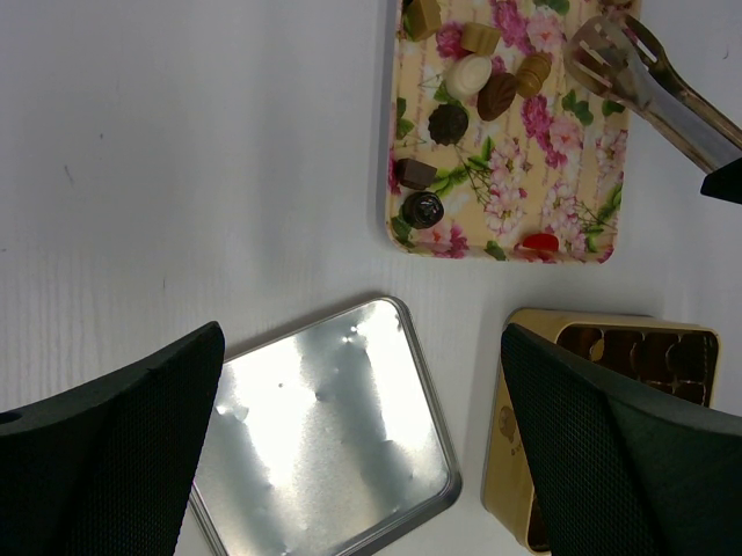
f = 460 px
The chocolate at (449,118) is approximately 1.1 inches in width.
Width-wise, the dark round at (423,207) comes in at 1.1 inches.
